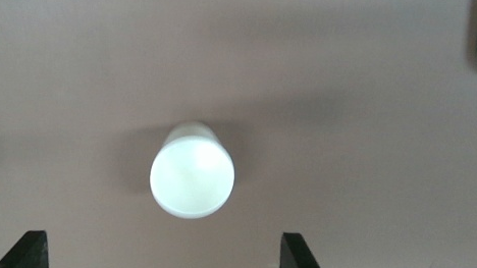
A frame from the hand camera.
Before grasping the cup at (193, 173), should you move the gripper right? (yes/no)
Yes
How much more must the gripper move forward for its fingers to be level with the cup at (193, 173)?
18.6 cm
